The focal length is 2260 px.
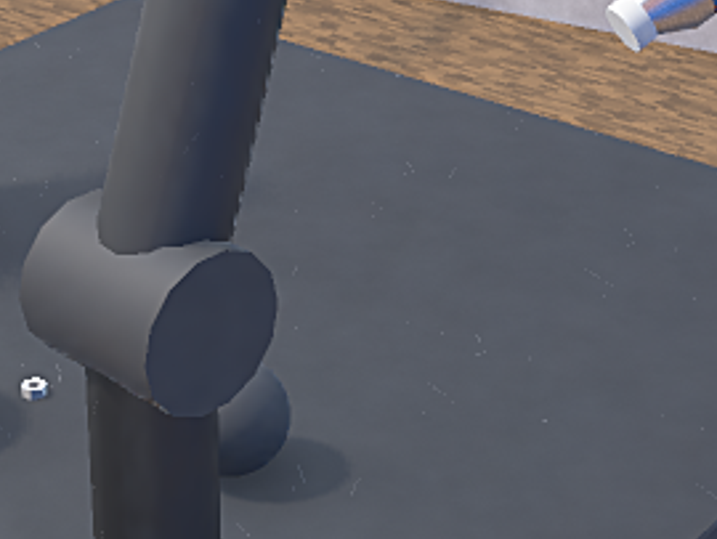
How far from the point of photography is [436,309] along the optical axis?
4.678 ft

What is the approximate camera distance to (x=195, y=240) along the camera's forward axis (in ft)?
3.241

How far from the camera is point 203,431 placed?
3.391 ft

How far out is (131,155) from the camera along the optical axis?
0.983 meters

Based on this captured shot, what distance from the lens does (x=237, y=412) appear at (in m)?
1.217

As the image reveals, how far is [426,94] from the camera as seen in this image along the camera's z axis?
1.725 meters

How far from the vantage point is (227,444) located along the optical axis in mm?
1219
